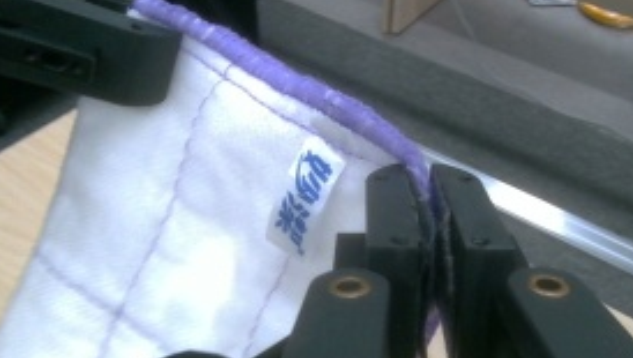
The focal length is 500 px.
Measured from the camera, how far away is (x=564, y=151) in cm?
136.0

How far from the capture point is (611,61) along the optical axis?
162.4 centimetres

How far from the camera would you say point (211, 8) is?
4.926 feet

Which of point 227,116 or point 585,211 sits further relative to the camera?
point 585,211

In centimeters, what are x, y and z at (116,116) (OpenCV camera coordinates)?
(-5.9, -1.9, 15.8)

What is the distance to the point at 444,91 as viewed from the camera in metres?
1.546

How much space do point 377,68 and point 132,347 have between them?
1.548 m

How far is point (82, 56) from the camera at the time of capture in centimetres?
13.3

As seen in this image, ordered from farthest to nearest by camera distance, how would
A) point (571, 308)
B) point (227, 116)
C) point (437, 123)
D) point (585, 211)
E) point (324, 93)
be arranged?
point (437, 123) → point (585, 211) → point (227, 116) → point (324, 93) → point (571, 308)

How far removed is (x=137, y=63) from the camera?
0.448ft

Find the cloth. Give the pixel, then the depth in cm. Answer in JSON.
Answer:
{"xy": [195, 229], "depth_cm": 14.8}

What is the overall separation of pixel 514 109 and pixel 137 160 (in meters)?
1.487

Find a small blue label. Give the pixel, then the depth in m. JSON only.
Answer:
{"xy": [303, 197], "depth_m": 0.116}

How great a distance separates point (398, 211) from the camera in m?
0.083

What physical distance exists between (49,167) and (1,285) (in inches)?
5.04

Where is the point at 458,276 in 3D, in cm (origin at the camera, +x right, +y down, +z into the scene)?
(2.2, 1.5, 7.5)

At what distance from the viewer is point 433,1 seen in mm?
1836

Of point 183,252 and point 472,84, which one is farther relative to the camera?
point 472,84

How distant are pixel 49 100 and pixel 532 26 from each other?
5.302 feet
